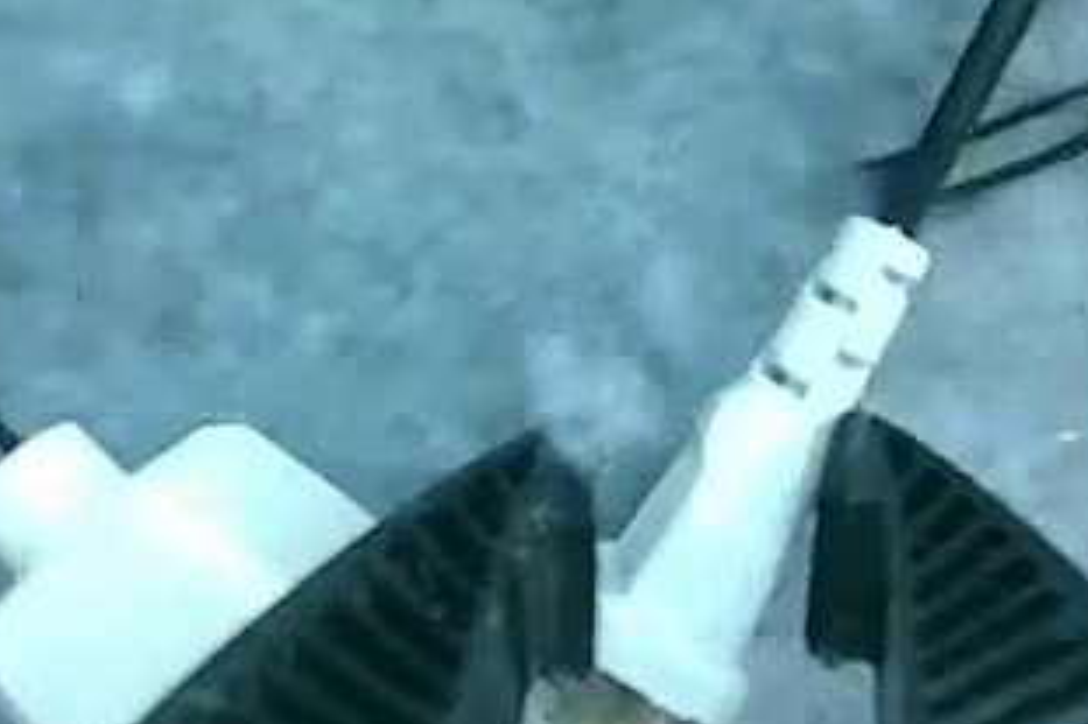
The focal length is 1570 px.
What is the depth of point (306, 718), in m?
0.093
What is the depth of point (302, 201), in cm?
13.2
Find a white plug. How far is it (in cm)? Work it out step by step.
Location: (687, 575)
Endpoints: (645, 697), (847, 220)
Size in the image = sqrt((847 - 645)^2 + (697 - 220)^2) = 518 px
Real size: about 4.1 cm
Depth = focal length * real size / size in the image = 1570 * 4.1 / 518 = 12.4 cm
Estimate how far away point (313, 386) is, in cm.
13.3
